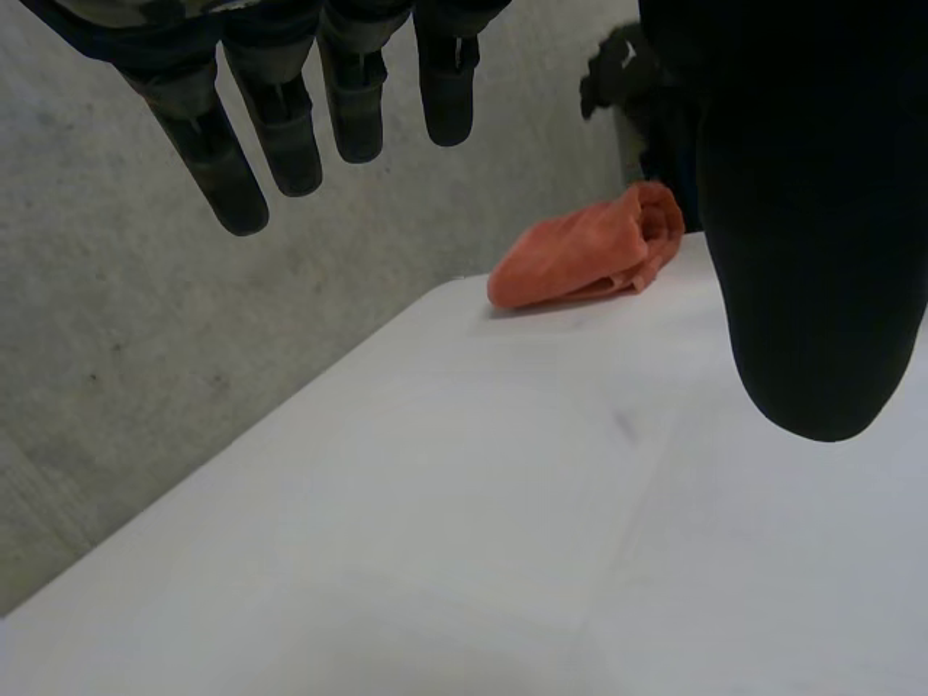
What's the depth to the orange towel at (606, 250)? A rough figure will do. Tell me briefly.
Close to 24 inches.
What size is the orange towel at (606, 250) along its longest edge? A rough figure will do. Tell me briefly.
Approximately 10 inches.
